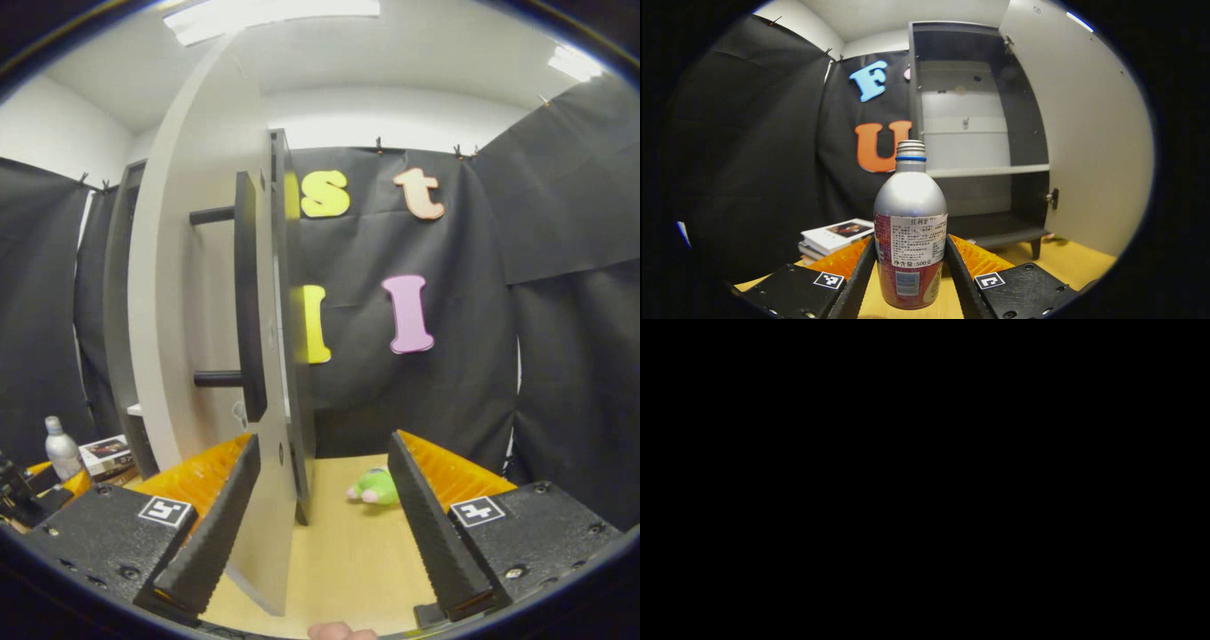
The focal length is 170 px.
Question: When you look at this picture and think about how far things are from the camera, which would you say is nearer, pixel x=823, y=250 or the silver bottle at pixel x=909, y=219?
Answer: the silver bottle at pixel x=909, y=219

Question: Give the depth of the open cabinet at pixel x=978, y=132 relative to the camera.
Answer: 61.0 cm

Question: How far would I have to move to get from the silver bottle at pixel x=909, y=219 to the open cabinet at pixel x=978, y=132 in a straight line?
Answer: 57.6 cm

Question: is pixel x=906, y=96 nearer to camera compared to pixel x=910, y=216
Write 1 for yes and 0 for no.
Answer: 0

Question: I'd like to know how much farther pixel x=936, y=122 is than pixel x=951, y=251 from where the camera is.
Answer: 51.2 cm

